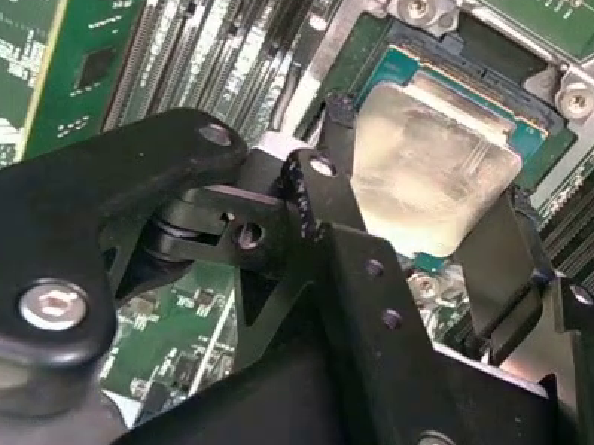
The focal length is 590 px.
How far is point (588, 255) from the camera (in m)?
0.18
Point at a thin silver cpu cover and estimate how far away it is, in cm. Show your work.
Pixel: (435, 161)
Edges: (355, 131), (488, 206)
Size in the image = √((488 − 355)² + (206 − 131)²) = 153 px
Actual size ≈ 3.9 cm
Distance = focal length × actual size ÷ size in the image = 590 × 3.9 ÷ 153 = 15.0 cm
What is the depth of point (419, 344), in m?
0.08
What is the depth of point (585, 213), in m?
0.17
